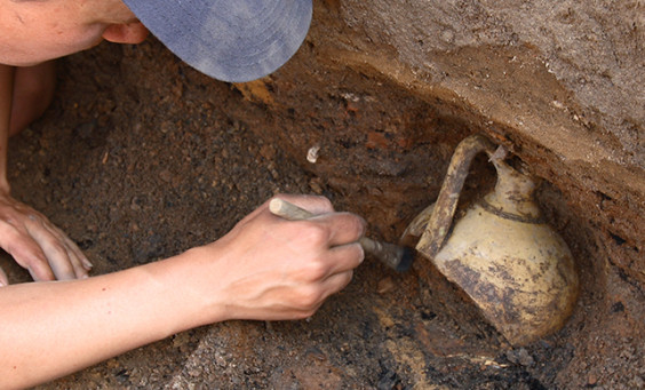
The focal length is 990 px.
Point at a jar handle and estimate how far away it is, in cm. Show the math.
Pixel: (452, 193)
Endpoints: (424, 254), (478, 134)
Span in the image = √((478 − 424)² + (254 − 134)²) = 132 px
Real span ≈ 13.0 cm
Distance from the camera = focal length × real span / span in the image = 990 × 13.0 / 132 = 97.5 cm
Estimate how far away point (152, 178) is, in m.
1.18
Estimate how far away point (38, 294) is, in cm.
89.7
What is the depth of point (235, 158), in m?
1.17
